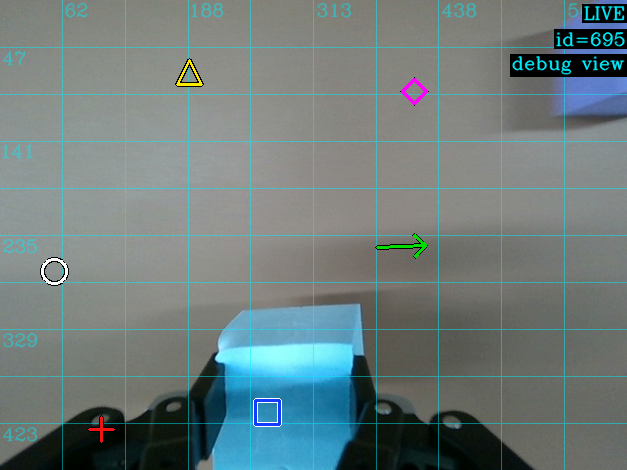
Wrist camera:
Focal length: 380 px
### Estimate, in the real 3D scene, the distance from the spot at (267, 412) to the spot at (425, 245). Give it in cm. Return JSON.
{"result_cm": 17.7}

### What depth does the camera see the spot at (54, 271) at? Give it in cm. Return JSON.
{"result_cm": 27.5}

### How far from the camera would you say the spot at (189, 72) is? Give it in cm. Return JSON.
{"result_cm": 26.4}

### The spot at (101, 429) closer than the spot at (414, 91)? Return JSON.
{"result": true}

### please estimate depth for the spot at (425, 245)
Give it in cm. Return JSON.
{"result_cm": 27.5}

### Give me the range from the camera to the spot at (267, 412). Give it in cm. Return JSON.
{"result_cm": 14.0}

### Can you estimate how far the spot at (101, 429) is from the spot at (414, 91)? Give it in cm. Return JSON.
{"result_cm": 25.8}

